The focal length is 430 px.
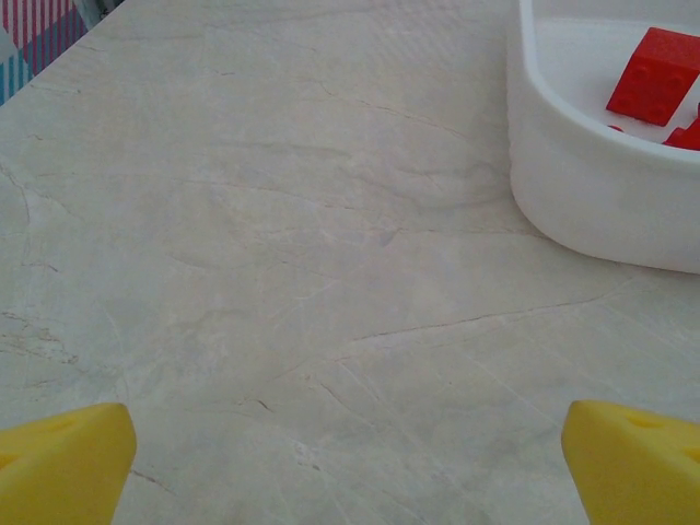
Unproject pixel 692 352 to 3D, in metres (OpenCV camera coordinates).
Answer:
(0.127, 0.032, 0.155)

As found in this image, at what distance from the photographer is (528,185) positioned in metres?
0.18

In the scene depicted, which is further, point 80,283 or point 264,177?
point 264,177

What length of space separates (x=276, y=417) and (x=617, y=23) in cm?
33.5

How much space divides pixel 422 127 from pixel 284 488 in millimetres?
194

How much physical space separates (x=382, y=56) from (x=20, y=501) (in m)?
0.30

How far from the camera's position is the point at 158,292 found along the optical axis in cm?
17.9

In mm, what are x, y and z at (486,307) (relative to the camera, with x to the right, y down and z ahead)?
(56, 17, 169)

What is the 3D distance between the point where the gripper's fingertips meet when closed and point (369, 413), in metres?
0.06

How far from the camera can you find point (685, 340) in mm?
158

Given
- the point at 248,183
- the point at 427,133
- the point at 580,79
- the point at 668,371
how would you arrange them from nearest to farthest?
the point at 668,371 → the point at 248,183 → the point at 427,133 → the point at 580,79

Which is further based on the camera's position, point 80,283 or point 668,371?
point 80,283

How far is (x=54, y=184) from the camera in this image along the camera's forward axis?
22.3cm

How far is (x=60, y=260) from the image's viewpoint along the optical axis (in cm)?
19.1

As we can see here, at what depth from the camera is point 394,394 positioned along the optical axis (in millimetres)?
149

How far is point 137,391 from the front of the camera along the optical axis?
153 millimetres

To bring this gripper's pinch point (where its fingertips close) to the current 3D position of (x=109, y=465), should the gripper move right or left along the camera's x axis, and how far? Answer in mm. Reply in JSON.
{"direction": "left", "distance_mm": 48}

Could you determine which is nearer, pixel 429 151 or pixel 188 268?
pixel 188 268

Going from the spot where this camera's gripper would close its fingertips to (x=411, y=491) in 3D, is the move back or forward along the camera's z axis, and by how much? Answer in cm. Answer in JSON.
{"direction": "forward", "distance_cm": 3.8}

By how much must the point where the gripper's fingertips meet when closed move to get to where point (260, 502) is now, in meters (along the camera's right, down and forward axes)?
(-0.026, 0.038, 0.037)

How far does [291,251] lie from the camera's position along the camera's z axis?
0.19m

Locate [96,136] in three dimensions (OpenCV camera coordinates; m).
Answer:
(-0.144, -0.075, 0.248)

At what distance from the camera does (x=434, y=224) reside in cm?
19.7

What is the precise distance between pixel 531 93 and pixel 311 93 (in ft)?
0.50

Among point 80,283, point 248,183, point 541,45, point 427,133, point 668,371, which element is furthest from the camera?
point 541,45

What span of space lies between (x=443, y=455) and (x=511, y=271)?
0.08 metres

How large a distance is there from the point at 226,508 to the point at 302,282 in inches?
3.35
